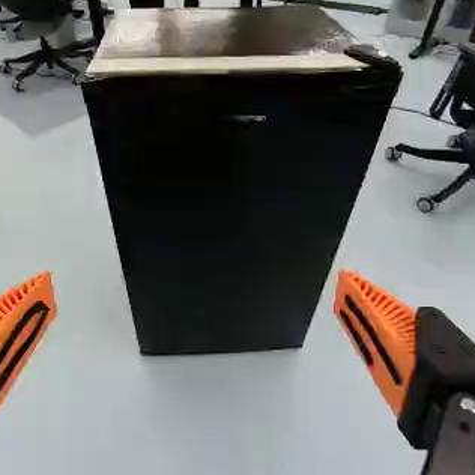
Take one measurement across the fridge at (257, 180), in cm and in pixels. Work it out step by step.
Real size ≈ 45.9 cm
Edges: (103, 182), (362, 179)
Size in pixels = √((362 − 103)² + (182 − 179)²) = 259 px
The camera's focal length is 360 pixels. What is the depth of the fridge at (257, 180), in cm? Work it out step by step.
Depth = focal length × real size ÷ size in pixels = 360 × 45.9 ÷ 259 = 63.8 cm
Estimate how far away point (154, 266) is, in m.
0.772
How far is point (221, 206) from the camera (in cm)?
66.6
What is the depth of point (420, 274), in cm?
122.3
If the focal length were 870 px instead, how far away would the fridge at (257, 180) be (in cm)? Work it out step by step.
Depth = focal length × real size ÷ size in pixels = 870 × 45.9 ÷ 259 = 154.2 cm
